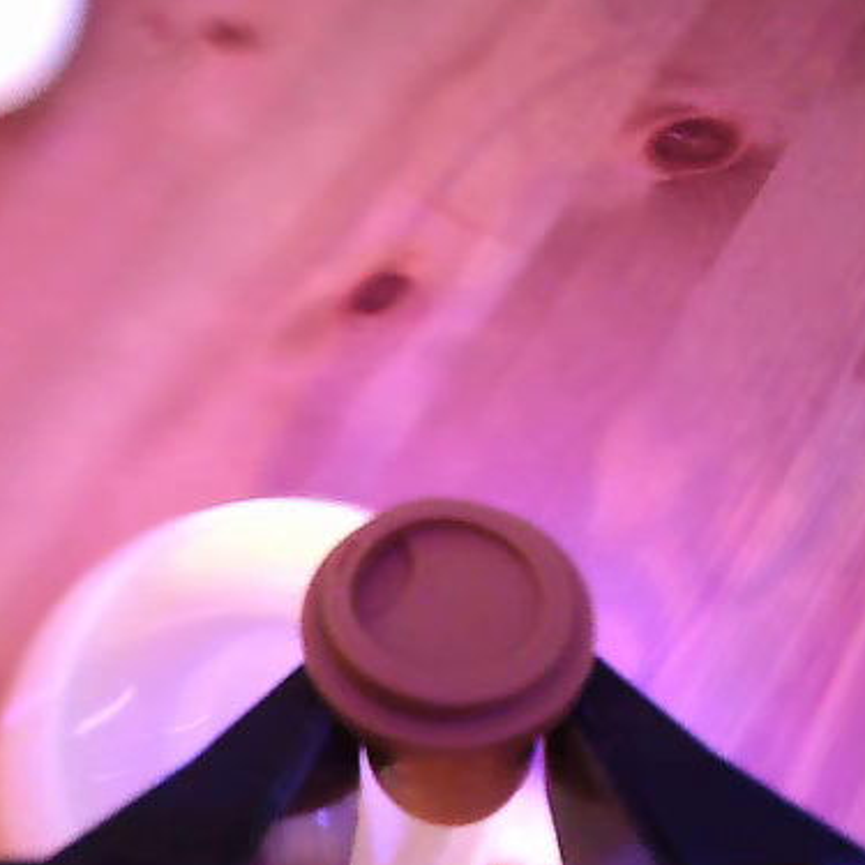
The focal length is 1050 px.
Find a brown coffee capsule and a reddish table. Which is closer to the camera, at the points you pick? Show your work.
Brown coffee capsule: pixel (446, 628), depth ≈ 9.5 cm
Reddish table: pixel (766, 328), depth ≈ 29.1 cm
Compare the depths: 9.5 < 29.1
Answer: brown coffee capsule
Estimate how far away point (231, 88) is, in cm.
31.5
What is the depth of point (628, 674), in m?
0.253
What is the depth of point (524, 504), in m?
0.268
